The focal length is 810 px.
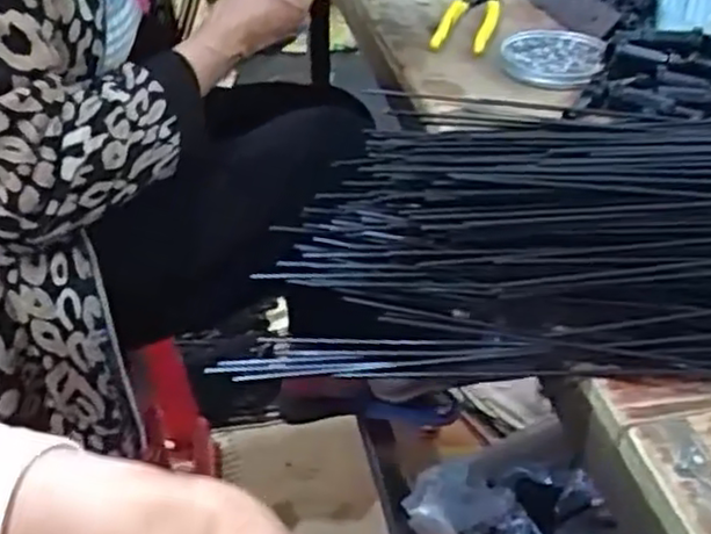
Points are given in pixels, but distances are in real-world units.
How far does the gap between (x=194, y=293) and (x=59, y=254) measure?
14.6cm

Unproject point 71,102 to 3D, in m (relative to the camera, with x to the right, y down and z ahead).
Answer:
(-0.194, -0.112, 0.558)

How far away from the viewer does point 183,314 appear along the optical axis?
74.6 centimetres

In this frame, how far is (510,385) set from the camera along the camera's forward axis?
1.296 metres

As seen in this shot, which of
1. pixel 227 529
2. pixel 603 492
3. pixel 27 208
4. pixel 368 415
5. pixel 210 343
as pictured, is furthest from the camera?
pixel 368 415

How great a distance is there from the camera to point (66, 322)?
622 mm

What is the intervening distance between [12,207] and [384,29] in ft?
1.209

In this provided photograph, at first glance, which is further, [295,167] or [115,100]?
[295,167]

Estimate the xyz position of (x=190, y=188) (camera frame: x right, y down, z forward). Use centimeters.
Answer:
(-13.6, -6.5, 67.4)

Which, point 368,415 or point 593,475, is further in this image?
point 368,415

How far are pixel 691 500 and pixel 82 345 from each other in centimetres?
45.7

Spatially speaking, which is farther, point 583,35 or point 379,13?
point 379,13

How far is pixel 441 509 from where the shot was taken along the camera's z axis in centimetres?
93.6

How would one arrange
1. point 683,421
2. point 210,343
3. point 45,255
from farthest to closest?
point 210,343 > point 45,255 > point 683,421

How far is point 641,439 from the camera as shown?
358 mm

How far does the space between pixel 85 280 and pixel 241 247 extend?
0.143 m

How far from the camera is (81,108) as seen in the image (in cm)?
55.8

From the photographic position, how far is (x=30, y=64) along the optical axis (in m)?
0.526

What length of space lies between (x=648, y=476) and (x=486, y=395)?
0.985 m

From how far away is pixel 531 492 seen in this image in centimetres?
99.8

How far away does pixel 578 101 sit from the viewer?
599mm

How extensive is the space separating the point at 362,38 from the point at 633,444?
1.702 feet

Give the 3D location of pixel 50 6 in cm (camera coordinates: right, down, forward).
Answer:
(-20.7, -17.7, 55.1)
